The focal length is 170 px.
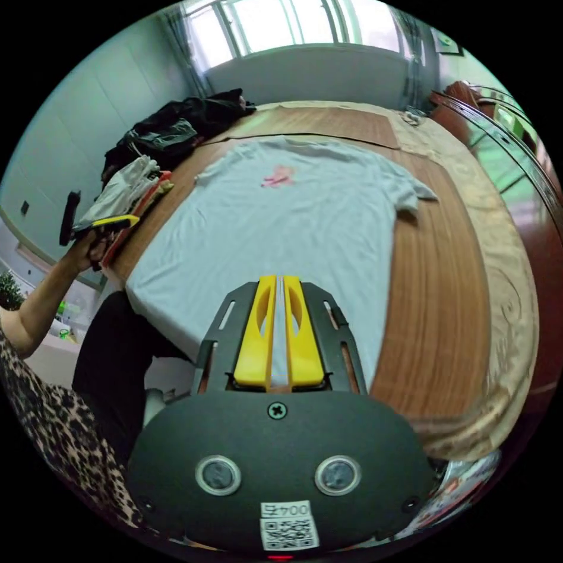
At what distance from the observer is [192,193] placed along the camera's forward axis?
514 millimetres

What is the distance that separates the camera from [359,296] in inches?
10.78

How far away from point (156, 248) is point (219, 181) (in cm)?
31.5

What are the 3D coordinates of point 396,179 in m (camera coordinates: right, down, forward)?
(0.352, -0.317, 0.384)

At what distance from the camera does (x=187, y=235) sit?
16.60 inches

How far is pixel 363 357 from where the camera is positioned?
0.228m

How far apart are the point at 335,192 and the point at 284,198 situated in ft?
0.452

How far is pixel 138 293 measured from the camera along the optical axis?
0.373 metres

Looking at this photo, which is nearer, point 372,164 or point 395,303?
point 395,303

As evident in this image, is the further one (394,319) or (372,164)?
(372,164)

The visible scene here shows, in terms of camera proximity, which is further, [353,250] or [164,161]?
[164,161]

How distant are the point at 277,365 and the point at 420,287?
30.3 centimetres

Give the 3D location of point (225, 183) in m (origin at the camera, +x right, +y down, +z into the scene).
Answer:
(-0.193, -0.339, 0.500)

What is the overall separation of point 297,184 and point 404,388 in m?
0.535

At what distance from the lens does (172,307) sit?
1.088 feet

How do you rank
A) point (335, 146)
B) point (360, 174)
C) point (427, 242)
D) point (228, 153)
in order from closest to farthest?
point (427, 242)
point (360, 174)
point (335, 146)
point (228, 153)

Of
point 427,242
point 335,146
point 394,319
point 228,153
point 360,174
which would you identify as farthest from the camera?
point 228,153

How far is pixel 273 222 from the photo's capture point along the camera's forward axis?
1.248 feet

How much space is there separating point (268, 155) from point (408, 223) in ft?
1.767

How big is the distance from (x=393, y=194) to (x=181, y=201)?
0.693 meters

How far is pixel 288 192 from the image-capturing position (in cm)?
42.1

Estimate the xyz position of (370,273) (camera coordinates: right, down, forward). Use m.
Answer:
(0.169, -0.016, 0.288)

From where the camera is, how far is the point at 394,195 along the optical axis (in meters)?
0.348
